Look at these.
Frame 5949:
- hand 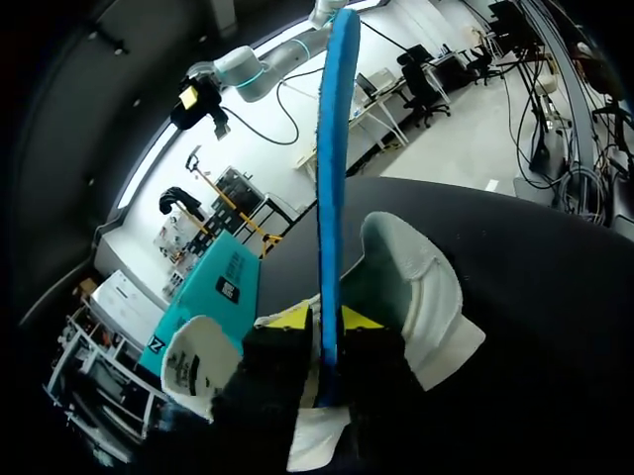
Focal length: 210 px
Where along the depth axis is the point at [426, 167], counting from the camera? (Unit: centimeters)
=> 184.5
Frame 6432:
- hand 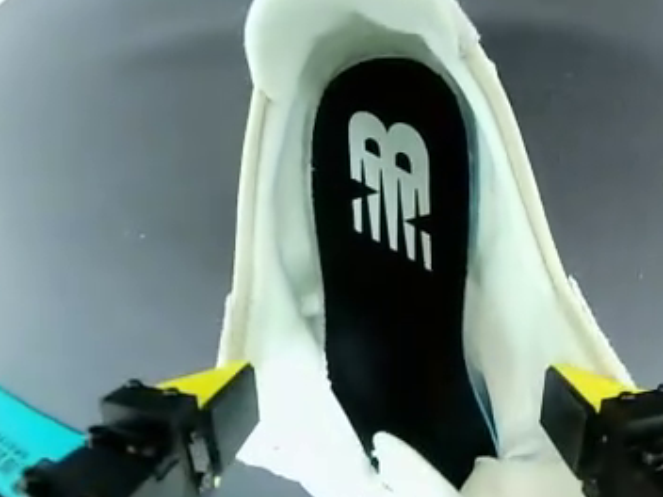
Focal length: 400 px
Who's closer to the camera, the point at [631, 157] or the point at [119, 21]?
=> point at [631, 157]
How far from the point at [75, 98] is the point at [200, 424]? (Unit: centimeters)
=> 24.0
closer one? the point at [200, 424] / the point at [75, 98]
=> point at [200, 424]
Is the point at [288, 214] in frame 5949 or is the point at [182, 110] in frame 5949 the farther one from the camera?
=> point at [288, 214] in frame 5949
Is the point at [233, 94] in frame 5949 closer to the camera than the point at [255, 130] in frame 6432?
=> No.
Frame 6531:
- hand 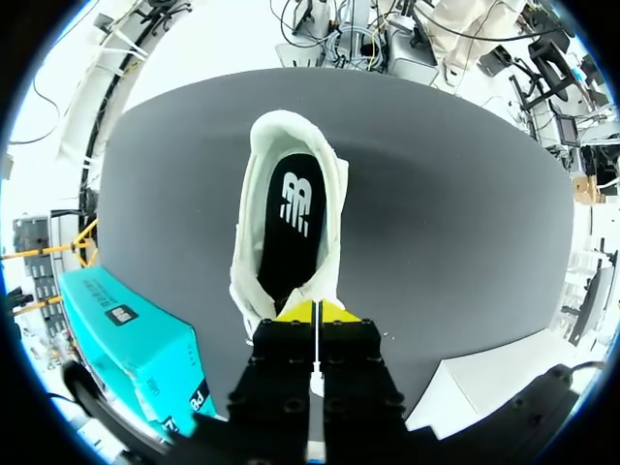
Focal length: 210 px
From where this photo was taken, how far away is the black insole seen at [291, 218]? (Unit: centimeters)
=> 19.4
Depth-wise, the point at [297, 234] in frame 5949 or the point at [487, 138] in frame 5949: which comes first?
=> point at [297, 234] in frame 5949
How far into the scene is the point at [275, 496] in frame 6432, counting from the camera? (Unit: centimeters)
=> 25.0
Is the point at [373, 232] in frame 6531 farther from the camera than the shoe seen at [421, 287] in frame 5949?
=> Yes.
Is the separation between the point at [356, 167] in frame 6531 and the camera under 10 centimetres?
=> No.
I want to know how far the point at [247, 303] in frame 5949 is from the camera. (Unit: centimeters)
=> 40.9
